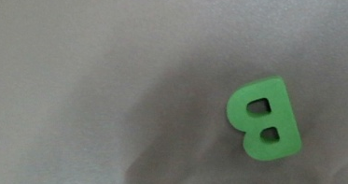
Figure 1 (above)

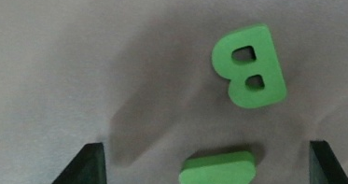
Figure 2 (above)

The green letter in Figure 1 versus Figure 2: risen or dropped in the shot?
dropped
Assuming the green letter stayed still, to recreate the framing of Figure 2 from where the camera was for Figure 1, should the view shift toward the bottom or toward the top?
toward the bottom
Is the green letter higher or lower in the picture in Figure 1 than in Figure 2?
lower
